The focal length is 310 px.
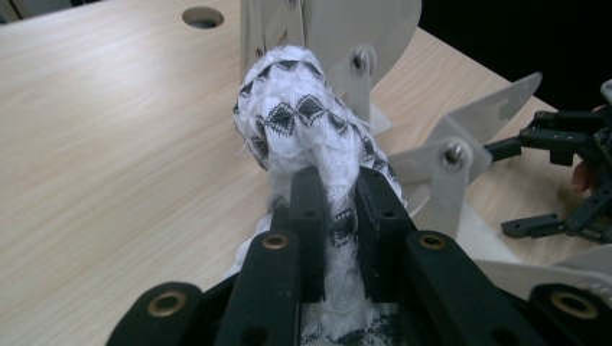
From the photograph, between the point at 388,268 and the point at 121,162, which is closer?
the point at 388,268

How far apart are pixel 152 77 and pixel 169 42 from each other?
5.9 centimetres

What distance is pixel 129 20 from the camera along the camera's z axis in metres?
0.352

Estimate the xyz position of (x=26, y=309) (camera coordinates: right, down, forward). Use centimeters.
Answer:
(-16.7, 8.1, 18.6)

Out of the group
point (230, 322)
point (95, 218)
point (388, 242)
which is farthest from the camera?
point (95, 218)

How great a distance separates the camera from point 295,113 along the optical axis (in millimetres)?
102

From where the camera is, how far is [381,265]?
0.079 meters

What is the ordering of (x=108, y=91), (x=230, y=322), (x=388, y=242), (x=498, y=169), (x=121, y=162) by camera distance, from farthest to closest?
(x=498, y=169), (x=108, y=91), (x=121, y=162), (x=388, y=242), (x=230, y=322)

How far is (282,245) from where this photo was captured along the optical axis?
0.071 meters

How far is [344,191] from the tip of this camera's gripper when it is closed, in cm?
1.8

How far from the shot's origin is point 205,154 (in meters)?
0.270

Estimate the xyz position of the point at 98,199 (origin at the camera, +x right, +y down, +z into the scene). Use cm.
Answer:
(-15.4, 2.0, 23.0)

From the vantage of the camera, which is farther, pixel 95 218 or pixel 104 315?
pixel 95 218

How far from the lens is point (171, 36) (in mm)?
350

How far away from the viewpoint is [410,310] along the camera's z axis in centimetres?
7.4

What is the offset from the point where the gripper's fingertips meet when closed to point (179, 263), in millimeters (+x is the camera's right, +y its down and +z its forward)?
(-97, 55, 103)

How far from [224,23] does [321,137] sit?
0.346m

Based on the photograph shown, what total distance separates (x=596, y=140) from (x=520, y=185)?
3.05 inches

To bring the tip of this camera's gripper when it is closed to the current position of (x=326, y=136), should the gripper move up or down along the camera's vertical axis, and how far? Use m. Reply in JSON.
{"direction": "up", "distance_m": 0.019}

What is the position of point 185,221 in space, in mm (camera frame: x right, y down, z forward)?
(-90, 36, 234)

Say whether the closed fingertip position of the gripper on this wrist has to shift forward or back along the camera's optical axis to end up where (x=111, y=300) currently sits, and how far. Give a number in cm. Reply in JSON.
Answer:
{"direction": "forward", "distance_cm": 8.3}

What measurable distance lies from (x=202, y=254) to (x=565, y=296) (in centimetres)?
20.8

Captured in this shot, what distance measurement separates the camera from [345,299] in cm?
8.9

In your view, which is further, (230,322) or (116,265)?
(116,265)

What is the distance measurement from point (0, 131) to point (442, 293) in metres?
0.332

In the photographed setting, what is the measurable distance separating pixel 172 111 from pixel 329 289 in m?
0.255

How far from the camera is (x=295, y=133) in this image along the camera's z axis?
103mm
